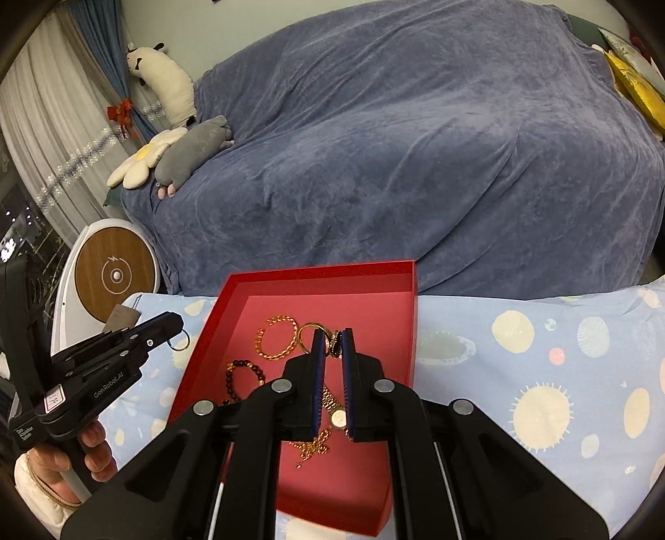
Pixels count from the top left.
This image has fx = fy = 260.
Quick one: the spot at pixel x=235, y=355 or the spot at pixel x=321, y=425, which is farther out from the camera? -> The spot at pixel x=235, y=355
Quick one: the spot at pixel x=427, y=338 or the spot at pixel x=154, y=259, which is farther out from the camera? -> The spot at pixel x=154, y=259
Quick one: the spot at pixel x=512, y=102 or the spot at pixel x=330, y=86, which is farther out from the camera? -> The spot at pixel x=330, y=86
camera to the spot at pixel x=178, y=342 distance pls
Use inches. No need to be exact. -> 14 in
Give an estimate of the distance between the spot at pixel x=330, y=86 and the spot at pixel x=427, y=338. Use inches. No need to be exact. -> 37 in
Next, the distance between the spot at pixel x=512, y=102 and the spot at pixel x=235, y=355. Use inches. No need to be exact. -> 36 in
